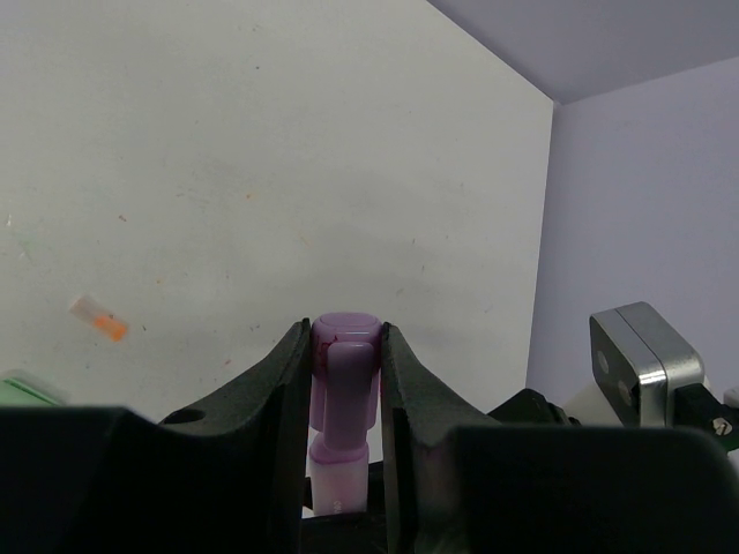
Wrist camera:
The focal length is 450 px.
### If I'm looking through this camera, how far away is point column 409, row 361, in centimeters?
10.8 cm.

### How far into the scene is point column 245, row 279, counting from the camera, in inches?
16.3 in.

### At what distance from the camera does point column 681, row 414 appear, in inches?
6.2 in.

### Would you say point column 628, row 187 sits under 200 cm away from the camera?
Yes.

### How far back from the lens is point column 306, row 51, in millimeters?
445 mm.

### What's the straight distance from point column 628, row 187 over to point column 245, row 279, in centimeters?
59.3 cm.

